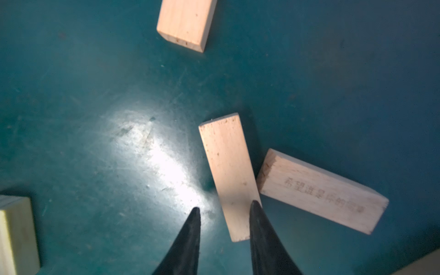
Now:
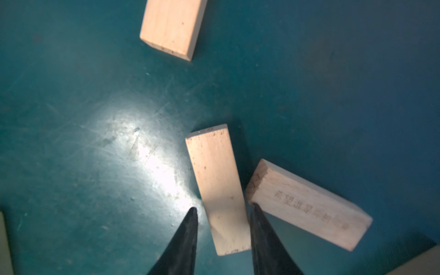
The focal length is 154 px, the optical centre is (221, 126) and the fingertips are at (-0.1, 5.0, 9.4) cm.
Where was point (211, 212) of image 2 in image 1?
[225, 198]
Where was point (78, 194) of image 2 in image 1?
[98, 182]
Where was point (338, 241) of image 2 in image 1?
[354, 224]
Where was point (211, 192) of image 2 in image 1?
[225, 178]
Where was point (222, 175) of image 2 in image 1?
[235, 161]
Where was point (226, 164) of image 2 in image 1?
[239, 150]
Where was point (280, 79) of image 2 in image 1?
[290, 68]
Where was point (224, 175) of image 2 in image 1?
[236, 161]
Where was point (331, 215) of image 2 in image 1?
[344, 198]
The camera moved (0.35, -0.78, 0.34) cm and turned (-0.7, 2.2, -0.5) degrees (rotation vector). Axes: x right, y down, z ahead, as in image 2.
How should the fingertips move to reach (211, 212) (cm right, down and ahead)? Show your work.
Same point in image 1: (225, 198)
Lens distortion: small
With the camera's turn undone = (225, 198) rotated by (0.7, -2.2, 0.5) degrees = (218, 196)
Shift in y = 196 − 212 = -16 px
Pixels from centre = 196 − 126 = 70 px
Depth = (focal length × move down − pixels from centre × move ahead) / shift = (154 × (-0.78) − 70 × 0.34) / (-16) = (-120.12 − 23.8) / (-16) = -143.92 / (-16) = 9.0 cm
Right of the camera ≈ -0.6 cm
Down from the camera ≈ 4.7 cm
Offset = (right, down, depth) − fingertips = (-0.6, 4.7, 9.0) − (-0.1, 5.0, 9.4) = (-0.5, -0.3, -0.4) cm
Is that point where the fingertips would close? yes
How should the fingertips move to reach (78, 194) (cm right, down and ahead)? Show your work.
Same point in image 1: (98, 182)
Lens distortion: small
With the camera's turn undone = (98, 182) rotated by (0.7, -2.2, 0.5) degrees = (88, 181)
Shift in y = 181 − 194 = -13 px
Pixels from centre = 181 − 126 = 55 px
Depth = (focal length × move down − pixels from centre × move ahead) / shift = (154 × (-0.78) − 55 × 0.34) / (-13) = (-120.12 − 18.7) / (-13) = -138.82 / (-13) = 10.7 cm
Right of the camera ≈ -9.9 cm
Down from the camera ≈ 4.5 cm
Offset = (right, down, depth) − fingertips = (-9.9, 4.5, 10.7) − (-0.1, 5.0, 9.4) = (-9.8, -0.5, 1.3) cm
Is that point where the fingertips would close? no
